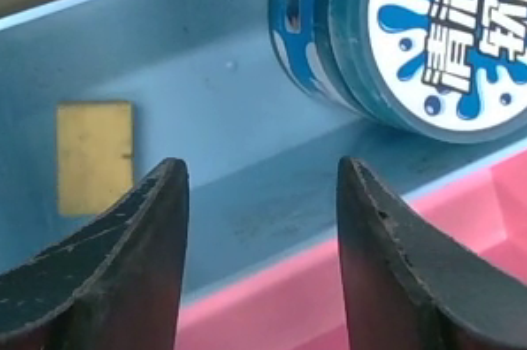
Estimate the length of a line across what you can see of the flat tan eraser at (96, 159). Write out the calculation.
Real span ~ 2.2 cm
Endpoints: (55, 159), (131, 159)
Span in pixels = 131 - 55 = 76 px
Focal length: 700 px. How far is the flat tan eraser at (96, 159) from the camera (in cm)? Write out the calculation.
Depth = focal length * real span / span in pixels = 700 * 2.2 / 76 = 20.3 cm
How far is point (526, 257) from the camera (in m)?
0.261
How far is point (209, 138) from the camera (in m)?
0.226
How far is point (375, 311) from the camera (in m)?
0.092
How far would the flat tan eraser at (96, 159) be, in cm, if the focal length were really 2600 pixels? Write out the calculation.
Depth = focal length * real span / span in pixels = 2600 * 2.2 / 76 = 75.3 cm
